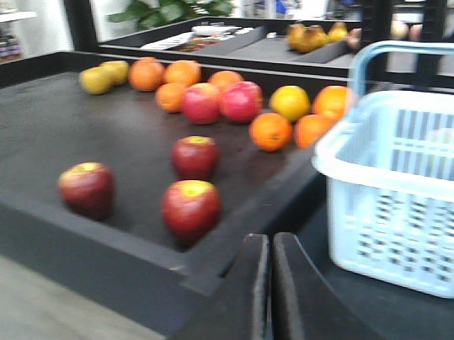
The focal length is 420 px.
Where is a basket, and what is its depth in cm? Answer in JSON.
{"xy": [424, 167], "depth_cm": 65.2}
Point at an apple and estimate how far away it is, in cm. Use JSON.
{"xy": [85, 184], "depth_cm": 58.9}
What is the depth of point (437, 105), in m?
0.609
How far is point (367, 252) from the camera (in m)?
0.470
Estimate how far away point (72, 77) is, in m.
1.440
